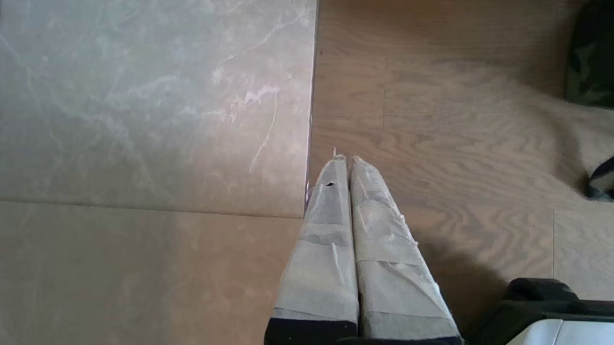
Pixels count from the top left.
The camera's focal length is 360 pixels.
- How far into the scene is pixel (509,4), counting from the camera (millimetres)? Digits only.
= 653
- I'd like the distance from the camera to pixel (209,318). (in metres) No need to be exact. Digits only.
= 0.61
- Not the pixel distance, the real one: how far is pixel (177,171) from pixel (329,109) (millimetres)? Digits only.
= 300
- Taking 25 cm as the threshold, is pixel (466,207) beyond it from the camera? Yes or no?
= yes
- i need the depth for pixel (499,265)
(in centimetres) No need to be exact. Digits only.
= 61
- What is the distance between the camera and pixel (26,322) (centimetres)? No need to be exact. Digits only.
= 65
